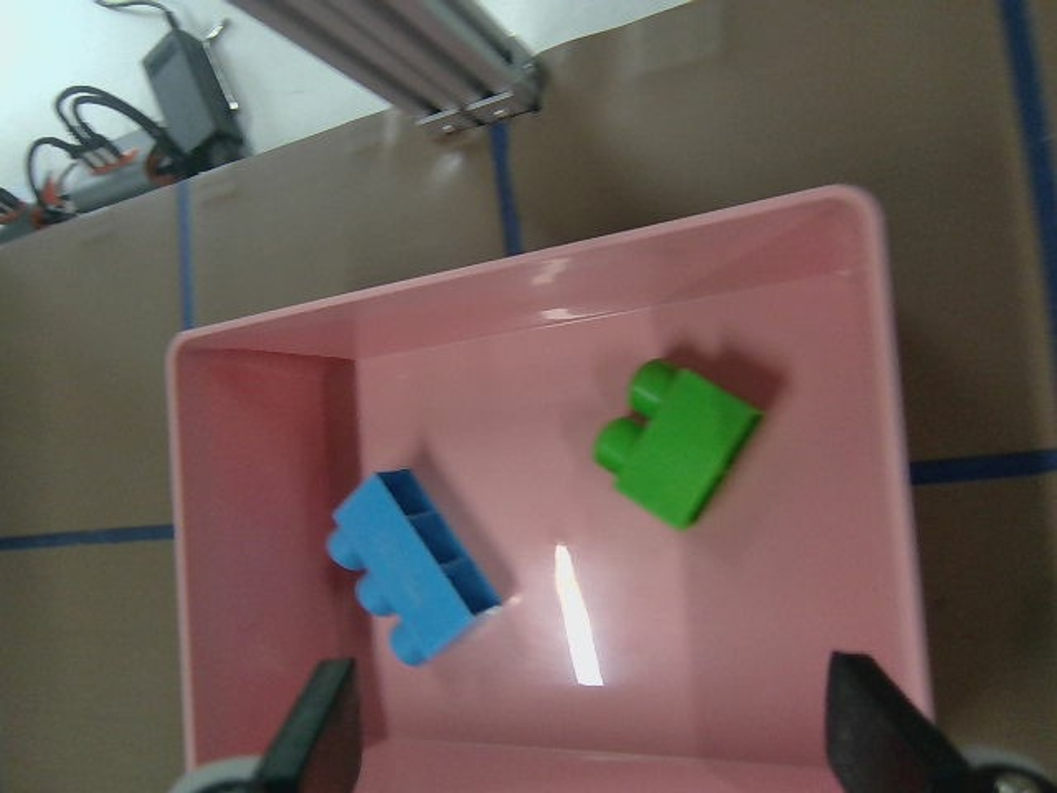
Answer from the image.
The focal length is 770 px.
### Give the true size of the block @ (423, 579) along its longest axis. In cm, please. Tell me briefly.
9.4 centimetres or so.

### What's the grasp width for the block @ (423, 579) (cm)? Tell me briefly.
It's about 6.1 centimetres across.

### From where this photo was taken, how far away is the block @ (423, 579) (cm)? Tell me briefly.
Estimated at 39.2 centimetres.

